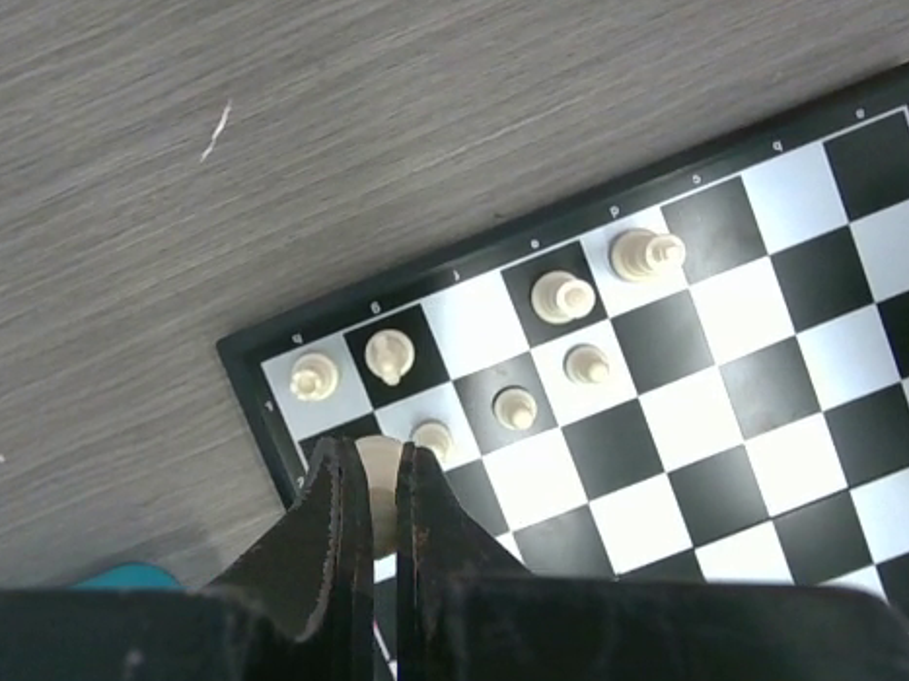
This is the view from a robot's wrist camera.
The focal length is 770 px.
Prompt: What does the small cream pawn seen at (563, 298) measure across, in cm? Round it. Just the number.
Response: 2

